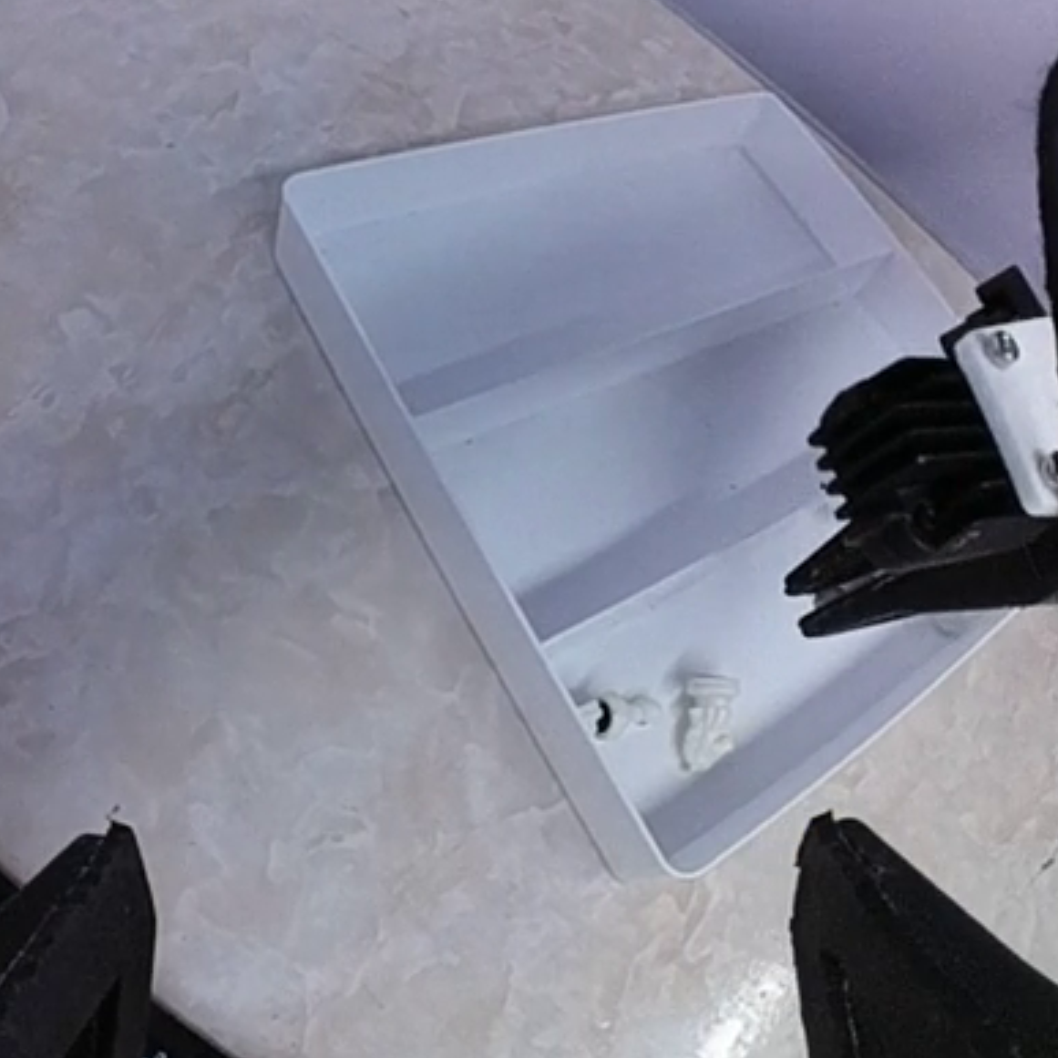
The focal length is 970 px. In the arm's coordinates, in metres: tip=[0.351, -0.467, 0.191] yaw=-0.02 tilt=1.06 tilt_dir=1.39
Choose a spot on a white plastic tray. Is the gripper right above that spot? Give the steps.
White plastic tray: at (591, 329)
Spot straight below the gripper: (290, 937)
Gap right in the picture ≈ 0.106 m
Gap up in the picture ≈ 0.227 m
Picture right, in the arm's axes = (cos(yaw), sin(yaw)) = (cos(-0.02), sin(-0.02)) = (1.000, -0.020)
Picture up, in the arm's axes = (-sin(yaw), cos(yaw)) = (0.020, 1.000)
Move = gap right × picture right + gap up × picture up = 0.106 × (1.000, -0.020) + 0.227 × (0.020, 1.000) = (0.111, 0.225) m
New position = tip + move = (0.351, -0.467) + (0.111, 0.225) = (0.462, -0.242) m
Distance to move = √(0.111² + 0.225²) = 0.251 m
Lined up (within 0.02 m)? 0.251 ≥ 0.02, so no
